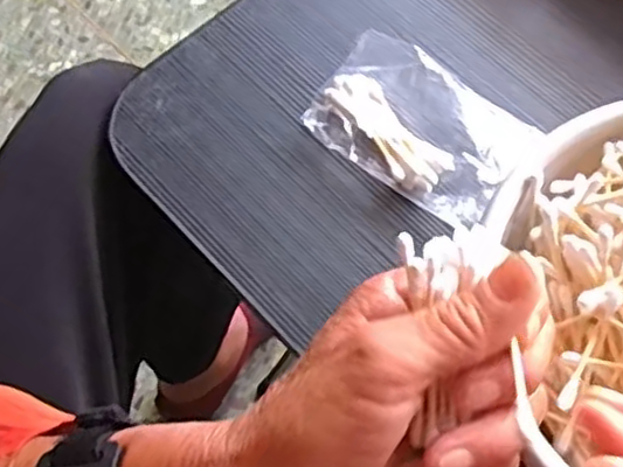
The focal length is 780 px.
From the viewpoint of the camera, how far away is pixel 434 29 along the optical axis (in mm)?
434

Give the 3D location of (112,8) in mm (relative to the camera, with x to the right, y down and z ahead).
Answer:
(-267, -303, 1058)

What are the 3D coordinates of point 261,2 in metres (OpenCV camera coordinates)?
(-0.029, -0.132, 0.447)

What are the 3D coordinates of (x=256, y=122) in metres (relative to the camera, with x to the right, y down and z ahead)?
(-0.029, -0.060, 0.419)

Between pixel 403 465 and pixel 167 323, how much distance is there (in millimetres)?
263

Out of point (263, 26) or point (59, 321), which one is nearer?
point (59, 321)

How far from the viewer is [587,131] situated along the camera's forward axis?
0.335 meters

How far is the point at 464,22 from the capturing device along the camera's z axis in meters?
0.445

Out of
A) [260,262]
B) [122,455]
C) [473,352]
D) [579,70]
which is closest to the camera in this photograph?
[473,352]

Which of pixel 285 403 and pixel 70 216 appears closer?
pixel 285 403

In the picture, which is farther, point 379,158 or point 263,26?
point 263,26

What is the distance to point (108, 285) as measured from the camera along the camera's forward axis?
409 mm

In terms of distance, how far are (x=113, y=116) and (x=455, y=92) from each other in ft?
0.590

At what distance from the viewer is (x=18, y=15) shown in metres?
1.063

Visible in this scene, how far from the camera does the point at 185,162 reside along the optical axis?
16.24 inches

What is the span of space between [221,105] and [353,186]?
0.087m

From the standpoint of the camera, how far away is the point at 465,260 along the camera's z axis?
0.260 metres

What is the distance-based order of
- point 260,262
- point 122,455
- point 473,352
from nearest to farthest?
1. point 473,352
2. point 122,455
3. point 260,262

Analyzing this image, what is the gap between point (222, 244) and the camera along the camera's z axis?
1.290ft

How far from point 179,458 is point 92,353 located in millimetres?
157

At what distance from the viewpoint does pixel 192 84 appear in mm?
430

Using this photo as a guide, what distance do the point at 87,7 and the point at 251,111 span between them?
730mm
